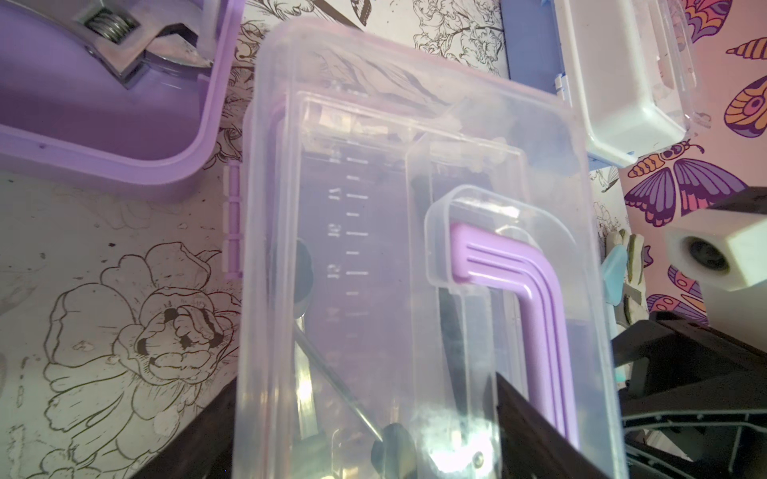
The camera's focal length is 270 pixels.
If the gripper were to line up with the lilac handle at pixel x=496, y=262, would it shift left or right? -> My answer: right.
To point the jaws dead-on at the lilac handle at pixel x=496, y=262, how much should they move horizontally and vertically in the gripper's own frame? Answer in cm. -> Shift 4.2 cm to the right and 4.0 cm up.
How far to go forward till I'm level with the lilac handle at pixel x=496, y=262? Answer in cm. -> About 1.4 cm, forward only.
